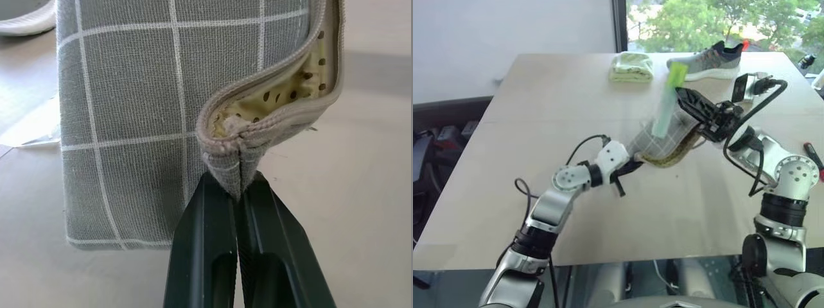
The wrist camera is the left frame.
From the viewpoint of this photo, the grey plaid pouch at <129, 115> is 10 cm away.
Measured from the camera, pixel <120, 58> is 9 cm away.
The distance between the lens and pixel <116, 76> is 9 cm.
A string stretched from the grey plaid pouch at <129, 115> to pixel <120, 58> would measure 2 cm.
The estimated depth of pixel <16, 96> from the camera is 24 cm.
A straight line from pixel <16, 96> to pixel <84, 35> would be 20 cm long.
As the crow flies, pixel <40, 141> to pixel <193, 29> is 15 cm.
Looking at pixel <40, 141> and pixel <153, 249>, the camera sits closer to pixel <153, 249>.
